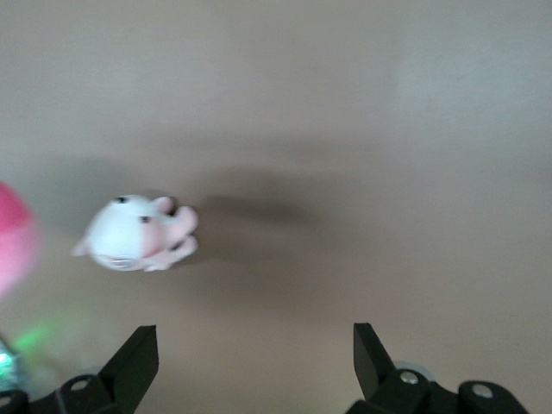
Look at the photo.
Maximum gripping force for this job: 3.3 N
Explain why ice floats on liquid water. Ice floats because it is less dense than liquid water.
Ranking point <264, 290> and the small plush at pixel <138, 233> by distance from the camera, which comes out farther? point <264, 290>
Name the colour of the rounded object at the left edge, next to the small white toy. Pink
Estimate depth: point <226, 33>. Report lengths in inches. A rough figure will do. about 20 in
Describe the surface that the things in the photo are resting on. They are on a smooth, plain greyish-beige surface.
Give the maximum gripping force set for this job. 3.3 N
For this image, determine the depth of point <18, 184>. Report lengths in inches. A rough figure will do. about 28 in
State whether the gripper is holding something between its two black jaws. No, it isn't.
